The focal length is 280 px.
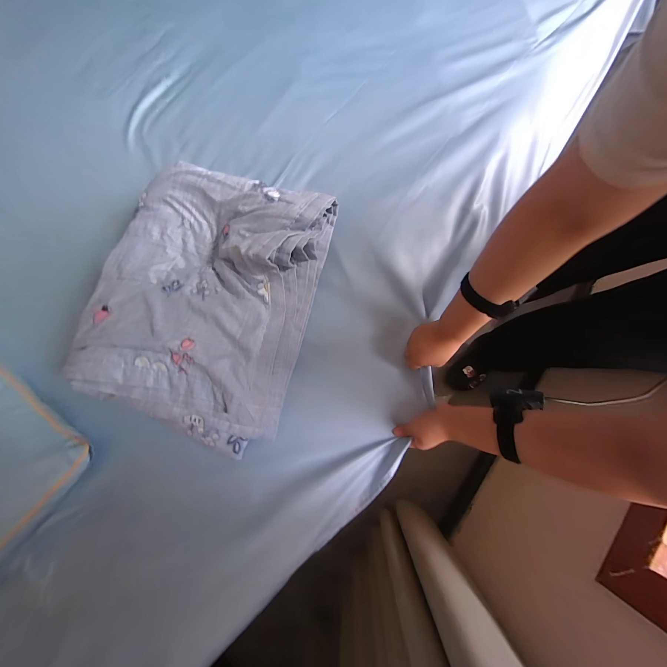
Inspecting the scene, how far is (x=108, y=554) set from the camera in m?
0.477

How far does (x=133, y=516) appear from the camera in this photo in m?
0.498

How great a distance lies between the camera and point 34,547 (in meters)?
0.484

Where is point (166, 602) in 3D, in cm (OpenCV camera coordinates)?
(-27.5, 44.1, 46.0)

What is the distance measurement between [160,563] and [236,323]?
16.73 inches

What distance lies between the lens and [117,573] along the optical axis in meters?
0.466

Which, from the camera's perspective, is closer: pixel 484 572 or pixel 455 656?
pixel 455 656

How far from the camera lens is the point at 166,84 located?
30.35 inches

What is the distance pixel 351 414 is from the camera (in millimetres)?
531

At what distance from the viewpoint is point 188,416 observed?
469 millimetres

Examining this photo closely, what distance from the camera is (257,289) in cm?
51.3

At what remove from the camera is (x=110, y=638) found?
1.415 ft

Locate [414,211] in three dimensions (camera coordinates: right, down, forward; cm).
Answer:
(17.2, -26.0, 59.5)

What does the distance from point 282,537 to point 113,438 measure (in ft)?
1.202

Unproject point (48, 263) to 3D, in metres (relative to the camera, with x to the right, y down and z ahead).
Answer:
(-0.793, -0.195, 0.780)

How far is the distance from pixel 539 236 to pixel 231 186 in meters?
0.532

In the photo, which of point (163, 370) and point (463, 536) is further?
point (463, 536)

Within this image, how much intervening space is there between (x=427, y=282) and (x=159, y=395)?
521mm

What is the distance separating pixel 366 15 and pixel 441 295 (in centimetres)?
83.7

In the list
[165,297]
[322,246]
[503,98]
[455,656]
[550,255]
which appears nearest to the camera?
[550,255]

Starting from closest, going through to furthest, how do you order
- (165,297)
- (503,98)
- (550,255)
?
(550,255)
(165,297)
(503,98)

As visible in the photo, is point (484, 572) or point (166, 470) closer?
point (166, 470)

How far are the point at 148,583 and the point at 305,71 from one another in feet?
3.736
